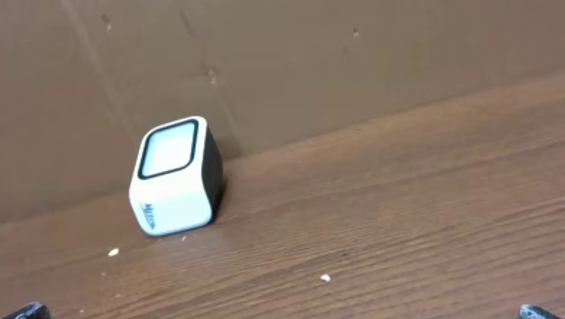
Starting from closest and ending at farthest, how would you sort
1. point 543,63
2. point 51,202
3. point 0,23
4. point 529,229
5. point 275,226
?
point 529,229 → point 275,226 → point 543,63 → point 0,23 → point 51,202

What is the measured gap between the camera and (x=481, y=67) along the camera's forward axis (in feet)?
1.91

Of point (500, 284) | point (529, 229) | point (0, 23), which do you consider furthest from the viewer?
point (0, 23)

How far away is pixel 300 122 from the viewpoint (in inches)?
25.10

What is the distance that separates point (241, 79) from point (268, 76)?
37 millimetres

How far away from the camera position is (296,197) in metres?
0.51

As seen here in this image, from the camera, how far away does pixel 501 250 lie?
1.141ft

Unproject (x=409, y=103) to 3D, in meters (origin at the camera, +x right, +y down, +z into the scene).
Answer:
(0.165, -0.073, 0.612)

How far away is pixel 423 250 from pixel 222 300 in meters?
0.17

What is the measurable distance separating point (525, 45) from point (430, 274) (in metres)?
0.36

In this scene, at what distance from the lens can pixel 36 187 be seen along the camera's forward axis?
72.8 cm

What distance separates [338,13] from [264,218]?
0.26 metres

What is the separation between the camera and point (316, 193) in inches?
20.00

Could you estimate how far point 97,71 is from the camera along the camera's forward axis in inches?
24.87

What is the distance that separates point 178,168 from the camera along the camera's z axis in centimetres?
51.9

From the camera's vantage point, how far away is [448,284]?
0.34m

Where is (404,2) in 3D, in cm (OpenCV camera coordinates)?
(14.5, -18.7, 55.6)

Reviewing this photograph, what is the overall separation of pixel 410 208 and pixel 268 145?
0.900ft

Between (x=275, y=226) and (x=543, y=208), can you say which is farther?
(x=275, y=226)

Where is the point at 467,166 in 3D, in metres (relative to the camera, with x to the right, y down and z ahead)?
(0.180, 0.006, 0.458)

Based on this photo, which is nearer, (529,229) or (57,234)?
(529,229)

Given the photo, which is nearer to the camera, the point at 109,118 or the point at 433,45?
the point at 433,45

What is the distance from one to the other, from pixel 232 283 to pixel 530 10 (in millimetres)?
459
